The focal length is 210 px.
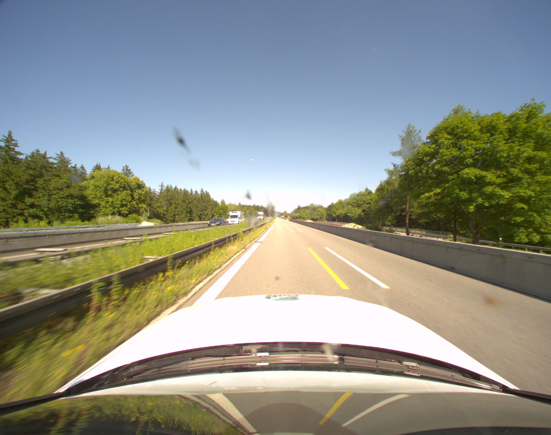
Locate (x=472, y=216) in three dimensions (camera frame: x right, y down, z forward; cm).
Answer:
(1133, 1, 1212)

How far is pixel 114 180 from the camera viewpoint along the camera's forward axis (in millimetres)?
55503

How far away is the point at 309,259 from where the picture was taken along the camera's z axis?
24.0 feet

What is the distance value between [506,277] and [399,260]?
2827 mm

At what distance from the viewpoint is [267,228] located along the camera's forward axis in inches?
1054

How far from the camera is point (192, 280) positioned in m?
4.50

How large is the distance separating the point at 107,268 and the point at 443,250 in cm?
801

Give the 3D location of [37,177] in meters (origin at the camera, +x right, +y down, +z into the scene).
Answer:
(-61.68, -9.73, 52.61)

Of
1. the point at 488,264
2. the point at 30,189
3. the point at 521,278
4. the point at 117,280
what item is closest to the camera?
the point at 117,280

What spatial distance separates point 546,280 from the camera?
3689 millimetres

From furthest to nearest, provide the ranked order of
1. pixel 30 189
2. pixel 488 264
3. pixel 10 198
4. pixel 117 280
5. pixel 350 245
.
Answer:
pixel 30 189, pixel 10 198, pixel 350 245, pixel 488 264, pixel 117 280

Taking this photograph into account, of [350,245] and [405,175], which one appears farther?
[405,175]

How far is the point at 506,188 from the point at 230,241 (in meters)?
14.3

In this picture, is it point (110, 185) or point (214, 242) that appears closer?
point (214, 242)

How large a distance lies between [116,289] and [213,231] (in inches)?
285

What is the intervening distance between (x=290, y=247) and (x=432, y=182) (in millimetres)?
9944

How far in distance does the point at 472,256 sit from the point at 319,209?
6356 centimetres

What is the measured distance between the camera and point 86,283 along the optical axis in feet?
8.51

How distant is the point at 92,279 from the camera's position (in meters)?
2.68

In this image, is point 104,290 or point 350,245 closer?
point 104,290

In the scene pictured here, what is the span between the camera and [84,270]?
9.33 ft

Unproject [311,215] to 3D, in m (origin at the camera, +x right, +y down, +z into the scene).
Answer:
(11.43, -0.28, 74.28)

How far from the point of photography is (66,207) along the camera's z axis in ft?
159
